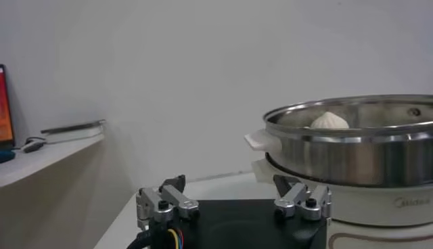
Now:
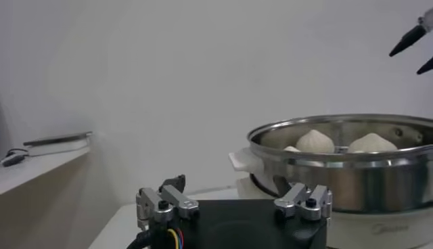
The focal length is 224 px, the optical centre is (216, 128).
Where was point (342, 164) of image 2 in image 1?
[360, 139]
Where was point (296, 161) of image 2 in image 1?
[313, 138]
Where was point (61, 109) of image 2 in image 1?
[75, 97]
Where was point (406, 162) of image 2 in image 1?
[427, 135]
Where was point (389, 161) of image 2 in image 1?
[409, 135]
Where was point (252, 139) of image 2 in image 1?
[268, 120]
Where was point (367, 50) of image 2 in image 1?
[382, 31]
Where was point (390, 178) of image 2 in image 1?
[411, 152]
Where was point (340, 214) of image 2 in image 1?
[359, 188]
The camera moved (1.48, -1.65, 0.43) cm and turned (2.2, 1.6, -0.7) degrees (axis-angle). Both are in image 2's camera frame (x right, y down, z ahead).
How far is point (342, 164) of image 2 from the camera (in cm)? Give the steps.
In image 1: (360, 139)
Lens distortion: small
Corrected for the turn = (360, 139) rotated by (-2.2, -1.6, 0.7) degrees = (351, 149)
Parallax in y = 149 - 164 = -15 px
Pixels from centre = 149 - 128 = 21 px
Depth = (focal length * move down - pixels from centre * move ahead) / parallax = (224 * (-1.65) - 21 * 0.43) / (-15) = (-369.6 - 9.03) / (-15) = -378.63 / (-15) = 25.2 cm
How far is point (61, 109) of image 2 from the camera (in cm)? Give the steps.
In image 1: (75, 97)
Lens distortion: small
Corrected for the turn = (75, 97) rotated by (-2.2, -1.6, 0.7) degrees = (67, 103)
Parallax in x = 67 - 61 = 6 px, too small to triangulate
Estimated depth ~ 67.9 cm
